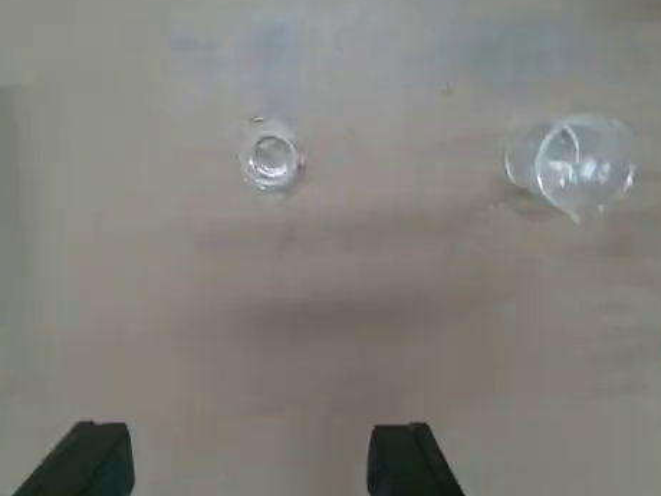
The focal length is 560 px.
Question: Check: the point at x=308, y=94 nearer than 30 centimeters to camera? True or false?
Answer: false

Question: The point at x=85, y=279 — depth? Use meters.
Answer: 0.563 meters

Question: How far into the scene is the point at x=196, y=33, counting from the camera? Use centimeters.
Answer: 51.1 centimeters

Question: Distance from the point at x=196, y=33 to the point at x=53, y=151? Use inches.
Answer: 7.2 inches

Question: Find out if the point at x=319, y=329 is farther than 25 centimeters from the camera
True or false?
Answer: true

